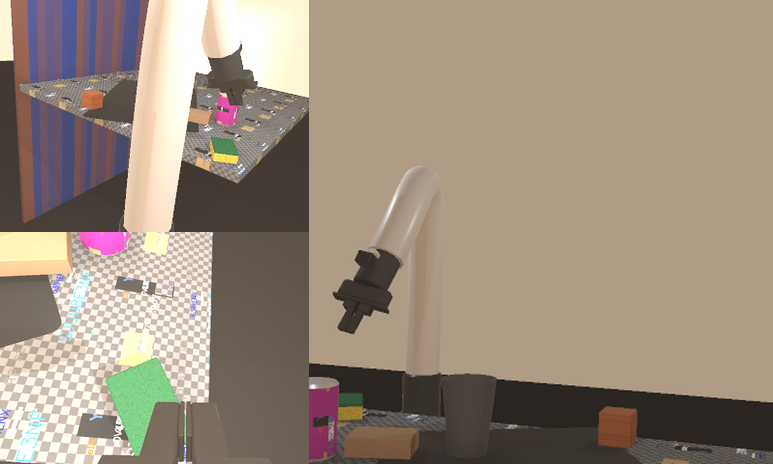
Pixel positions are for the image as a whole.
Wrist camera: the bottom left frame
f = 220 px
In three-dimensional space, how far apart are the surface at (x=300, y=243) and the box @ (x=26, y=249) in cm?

They're about 178.3 centimetres apart.

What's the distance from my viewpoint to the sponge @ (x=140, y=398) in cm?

The sponge @ (x=140, y=398) sits about 24.1 centimetres away.

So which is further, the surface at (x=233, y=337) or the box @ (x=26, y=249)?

That's the surface at (x=233, y=337).

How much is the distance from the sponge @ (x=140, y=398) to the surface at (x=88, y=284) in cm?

Around 18.5 centimetres.

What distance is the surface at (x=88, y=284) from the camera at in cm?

It's roughly 32.2 centimetres from the lens.

